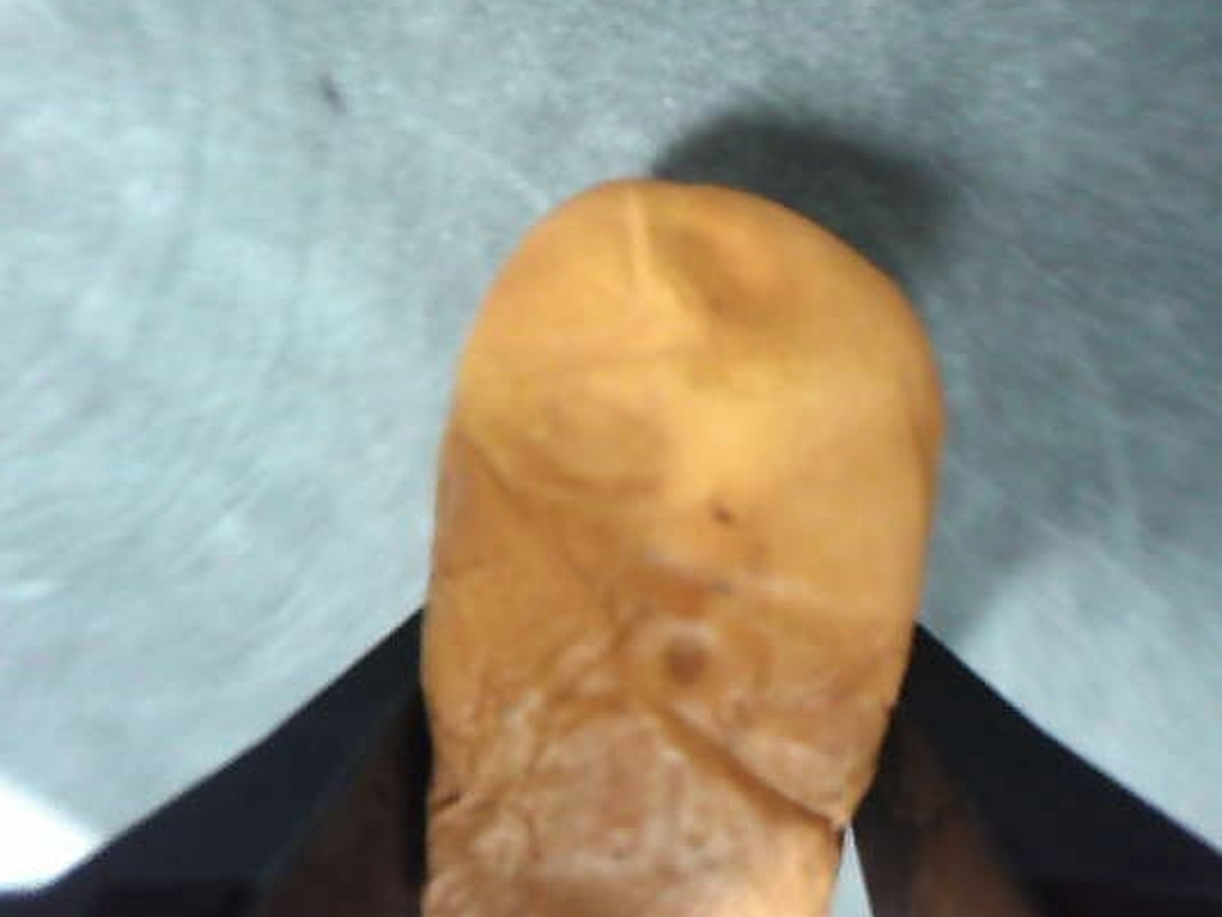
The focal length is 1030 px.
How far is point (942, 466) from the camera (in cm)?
13.9
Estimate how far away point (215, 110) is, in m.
0.14
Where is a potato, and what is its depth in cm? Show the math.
Pixel: (678, 578)
Edge pixels: (433, 540), (919, 585)
Span in pixels = √((919 - 433)² + (585 - 540)²) = 488 px
True span ≈ 4.7 cm
Depth = focal length · true span / span in pixels = 1030 · 4.7 / 488 = 9.9 cm
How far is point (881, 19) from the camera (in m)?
0.12
